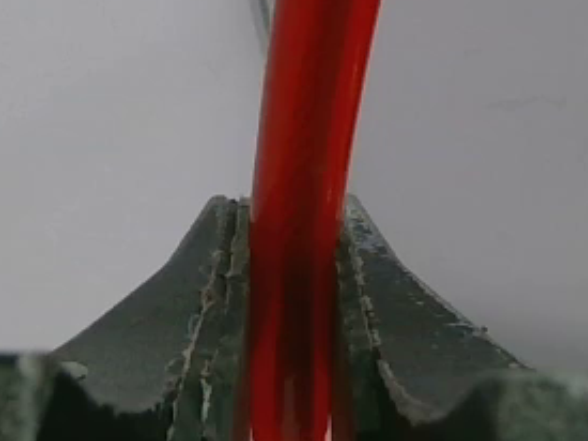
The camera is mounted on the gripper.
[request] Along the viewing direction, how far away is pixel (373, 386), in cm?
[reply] ~7.0 centimetres.
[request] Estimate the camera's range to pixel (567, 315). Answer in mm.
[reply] ~851 millimetres.
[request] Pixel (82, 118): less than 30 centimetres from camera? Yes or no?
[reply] No.
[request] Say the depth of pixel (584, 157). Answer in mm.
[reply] ~745 millimetres.
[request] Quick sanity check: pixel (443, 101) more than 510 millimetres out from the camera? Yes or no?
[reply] Yes.
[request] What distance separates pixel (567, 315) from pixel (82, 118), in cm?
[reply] ~51.0 centimetres.
